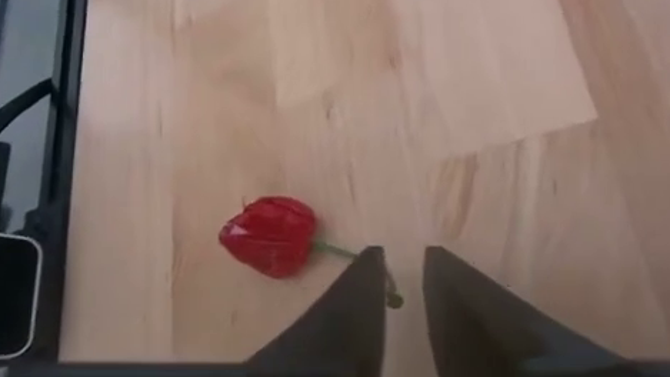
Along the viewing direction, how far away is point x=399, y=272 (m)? About 0.124 m.
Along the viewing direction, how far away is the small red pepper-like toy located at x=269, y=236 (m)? About 0.125 m.
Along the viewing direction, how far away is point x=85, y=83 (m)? About 0.216 m.
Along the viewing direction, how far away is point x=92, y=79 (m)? About 0.214 m.
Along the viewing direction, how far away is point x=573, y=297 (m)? About 0.102 m.
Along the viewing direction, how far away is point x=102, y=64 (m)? About 0.214 m.
